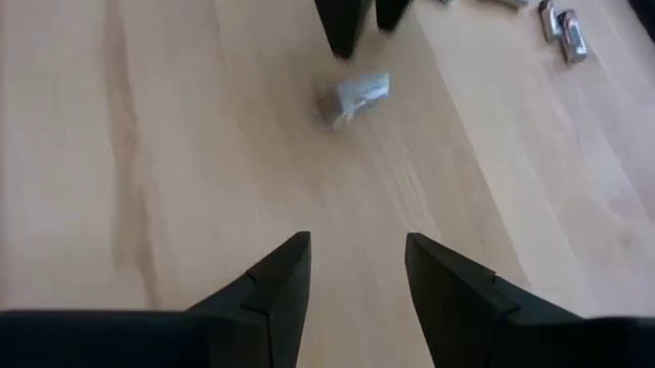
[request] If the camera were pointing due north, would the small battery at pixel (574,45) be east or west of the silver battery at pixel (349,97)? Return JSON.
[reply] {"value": "east"}
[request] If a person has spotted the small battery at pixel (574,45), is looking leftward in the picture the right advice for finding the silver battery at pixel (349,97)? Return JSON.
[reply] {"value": "yes"}
